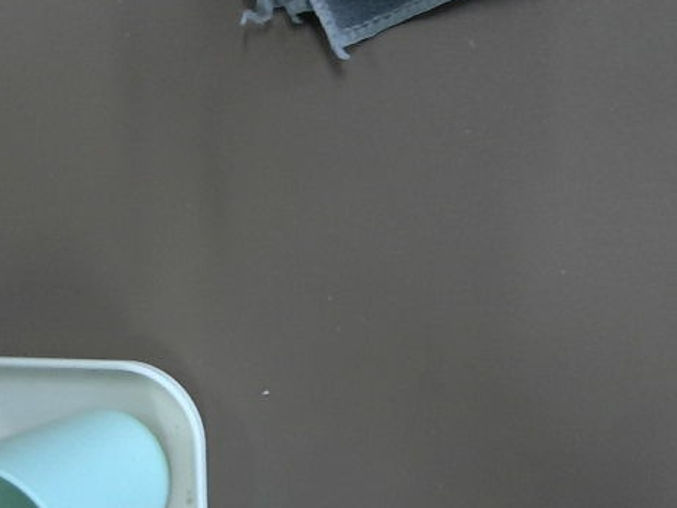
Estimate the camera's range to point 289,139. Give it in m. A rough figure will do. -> Around 0.27 m
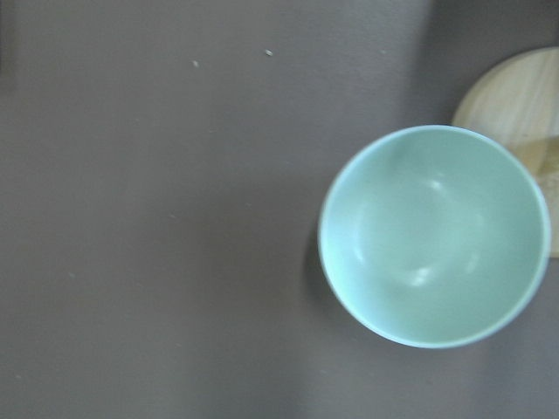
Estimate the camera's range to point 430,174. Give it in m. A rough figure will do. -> Around 0.29 m
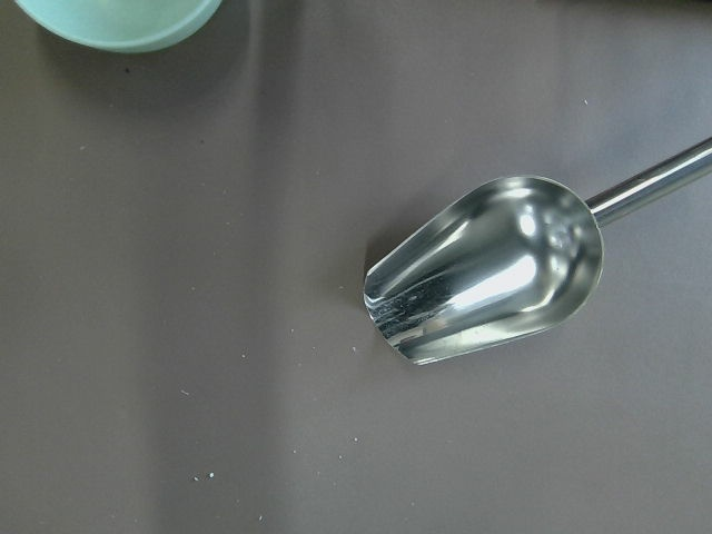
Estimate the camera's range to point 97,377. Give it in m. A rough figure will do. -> Around 0.35 m
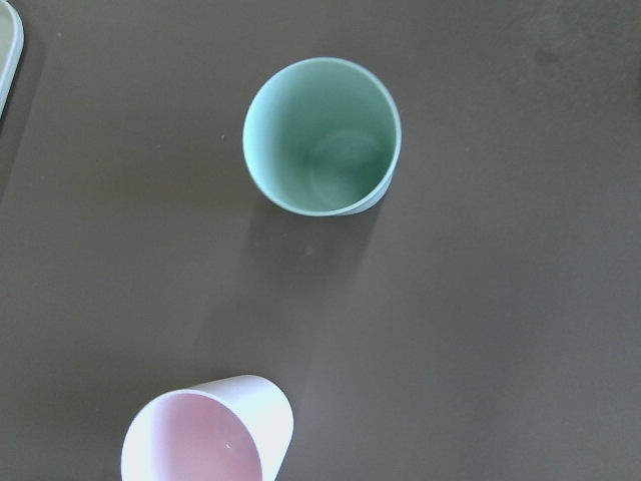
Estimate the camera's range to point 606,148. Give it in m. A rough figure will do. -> Around 0.27 m
